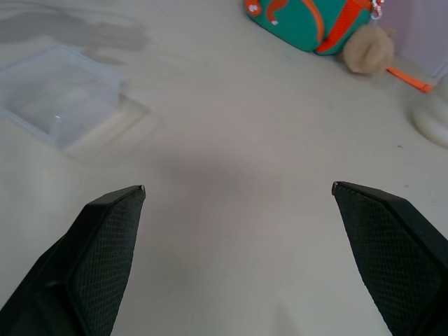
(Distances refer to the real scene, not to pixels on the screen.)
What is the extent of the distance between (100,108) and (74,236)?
309mm

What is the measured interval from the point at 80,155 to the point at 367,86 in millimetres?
494

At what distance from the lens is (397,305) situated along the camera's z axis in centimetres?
6.7

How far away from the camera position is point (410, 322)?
63 millimetres

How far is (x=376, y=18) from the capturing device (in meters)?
0.478

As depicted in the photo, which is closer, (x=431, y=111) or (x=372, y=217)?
(x=372, y=217)

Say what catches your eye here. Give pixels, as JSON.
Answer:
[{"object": "box", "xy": [60, 94]}]

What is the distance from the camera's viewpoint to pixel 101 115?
1.091 feet

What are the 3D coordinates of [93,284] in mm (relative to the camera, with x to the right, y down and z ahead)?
(-29, 27, 63)

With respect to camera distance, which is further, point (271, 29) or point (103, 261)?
point (271, 29)

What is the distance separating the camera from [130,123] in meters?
0.335

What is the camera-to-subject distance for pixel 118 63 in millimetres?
391

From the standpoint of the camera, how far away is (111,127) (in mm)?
325

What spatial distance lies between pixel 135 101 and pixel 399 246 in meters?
0.344

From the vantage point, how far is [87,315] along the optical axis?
6.0 cm

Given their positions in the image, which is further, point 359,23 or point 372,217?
point 359,23

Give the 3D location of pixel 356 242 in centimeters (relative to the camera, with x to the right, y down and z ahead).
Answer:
(4.3, 2.4, 8.7)
